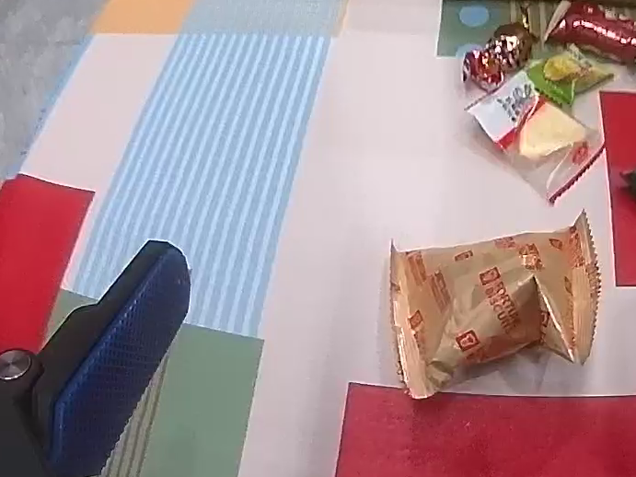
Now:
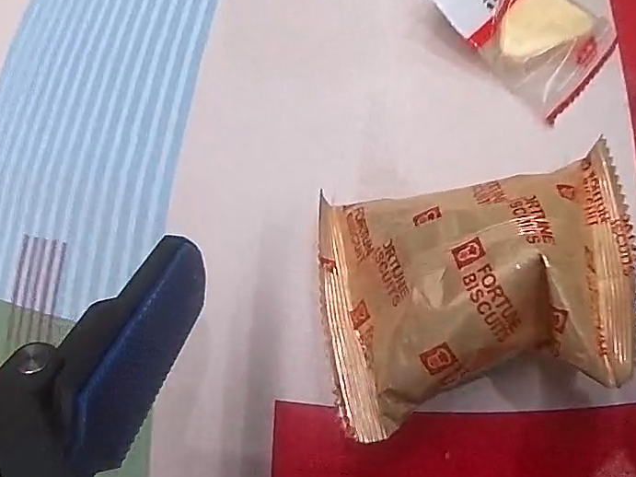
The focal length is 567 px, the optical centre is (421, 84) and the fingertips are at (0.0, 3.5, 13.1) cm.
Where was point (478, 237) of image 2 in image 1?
[497, 267]
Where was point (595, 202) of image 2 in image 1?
[576, 252]
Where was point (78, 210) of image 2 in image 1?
[201, 248]
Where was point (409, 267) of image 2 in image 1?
[451, 286]
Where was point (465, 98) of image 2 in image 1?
[492, 183]
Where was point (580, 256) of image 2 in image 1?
[562, 284]
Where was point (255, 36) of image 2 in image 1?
[342, 132]
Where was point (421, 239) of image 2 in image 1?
[459, 269]
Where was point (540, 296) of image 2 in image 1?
[533, 303]
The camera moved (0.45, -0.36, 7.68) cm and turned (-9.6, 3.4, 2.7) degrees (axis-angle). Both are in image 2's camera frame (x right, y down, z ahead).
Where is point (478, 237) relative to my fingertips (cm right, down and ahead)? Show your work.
Same point in image 1: (497, 267)
Lens distortion: too large to triangulate
Estimated depth: about 12.0 cm
Right of the camera = (x - centre x) * depth / focal length = (478 - 421) * 12.0 / 567 = 1.2 cm
Down from the camera = (y - centre y) * depth / focal length = (237 - 84) * 12.0 / 567 = 3.2 cm
From the fingertips = (right, down, depth) - fingertips = (1.2, 3.2, 12.0) - (0.0, 3.5, 13.1) = (1.2, -0.3, -1.1) cm
If I closed now, would that point be between the fingertips? yes
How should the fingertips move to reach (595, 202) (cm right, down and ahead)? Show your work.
Same point in image 1: (576, 252)
Lens distortion: too large to triangulate
Estimated depth: about 13.6 cm
Right of the camera: about 4.4 cm
Down from the camera: about 3.0 cm
From the fingertips = (right, down, depth) - fingertips = (4.4, 3.0, 13.6) - (0.0, 3.5, 13.1) = (4.4, -0.5, 0.5) cm
If I closed now, would that point be between the fingertips? maybe
